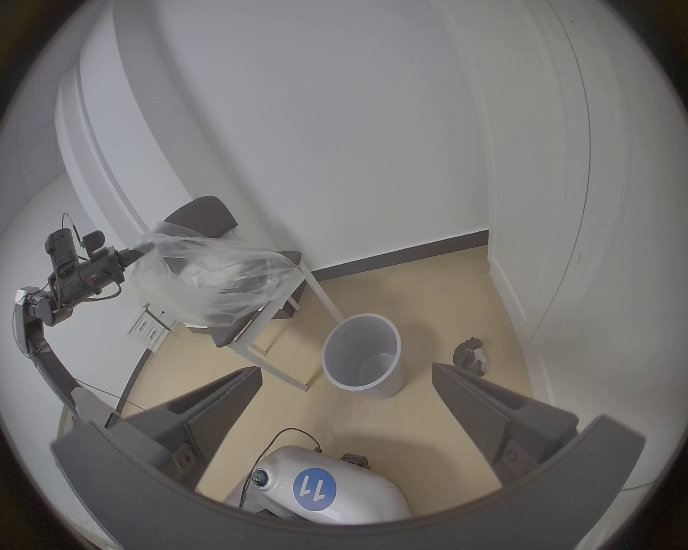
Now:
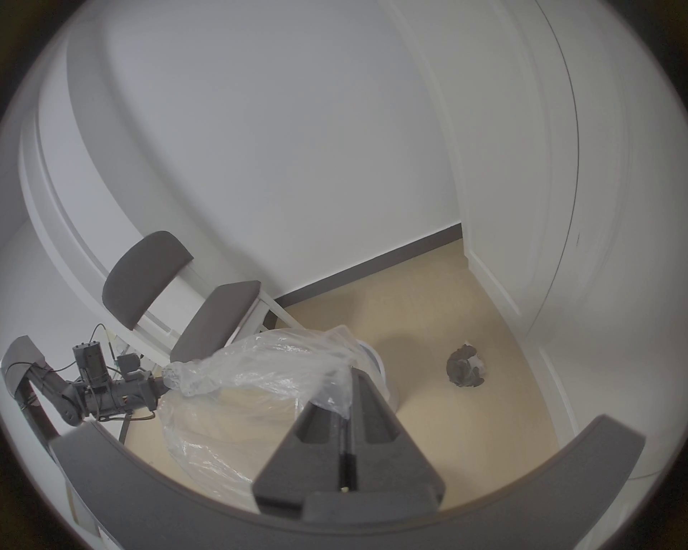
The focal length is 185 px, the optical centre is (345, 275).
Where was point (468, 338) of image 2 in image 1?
[476, 334]
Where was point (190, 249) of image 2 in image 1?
[235, 216]
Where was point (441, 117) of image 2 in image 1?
[484, 131]
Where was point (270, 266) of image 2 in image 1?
[305, 242]
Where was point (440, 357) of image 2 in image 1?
[449, 348]
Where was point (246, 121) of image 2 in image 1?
[303, 106]
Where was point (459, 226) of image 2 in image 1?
[486, 232]
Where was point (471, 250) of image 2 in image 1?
[494, 256]
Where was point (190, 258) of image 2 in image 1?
[235, 224]
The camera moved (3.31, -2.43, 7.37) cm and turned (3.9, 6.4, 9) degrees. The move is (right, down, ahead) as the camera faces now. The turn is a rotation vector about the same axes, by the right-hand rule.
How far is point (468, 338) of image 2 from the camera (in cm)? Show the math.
Same point in image 1: (476, 334)
Lens distortion: too large to triangulate
Depth by eye ~ 52.8 cm
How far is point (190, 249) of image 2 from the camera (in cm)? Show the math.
Same point in image 1: (235, 216)
Lens distortion: too large to triangulate
Depth by eye ~ 69.0 cm
